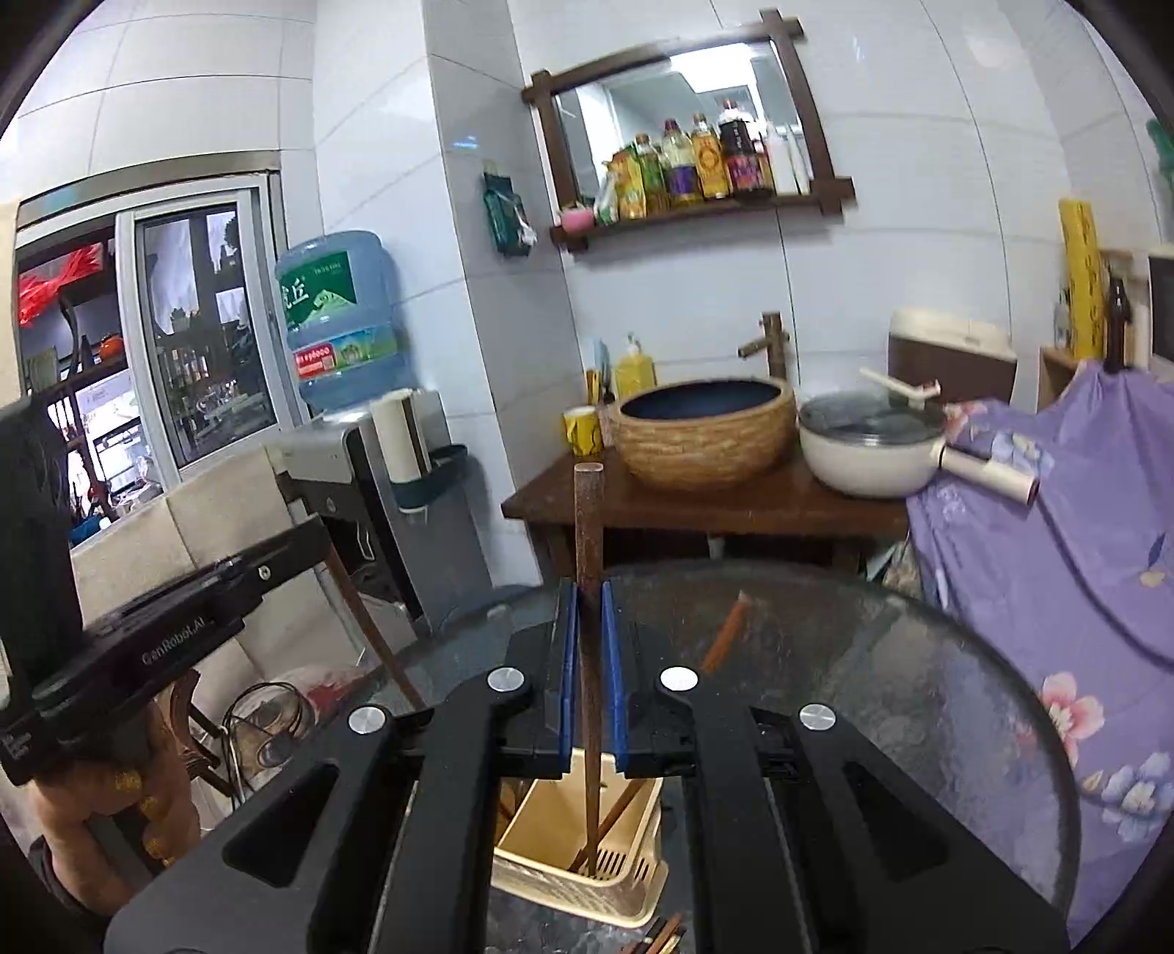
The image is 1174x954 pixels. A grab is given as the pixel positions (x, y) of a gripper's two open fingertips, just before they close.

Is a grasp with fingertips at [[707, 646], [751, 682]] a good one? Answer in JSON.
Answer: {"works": true}

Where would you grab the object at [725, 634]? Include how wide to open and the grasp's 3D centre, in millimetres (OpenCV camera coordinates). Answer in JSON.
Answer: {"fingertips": [[688, 686], [765, 643]], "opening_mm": 47, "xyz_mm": [68, 92, 197]}

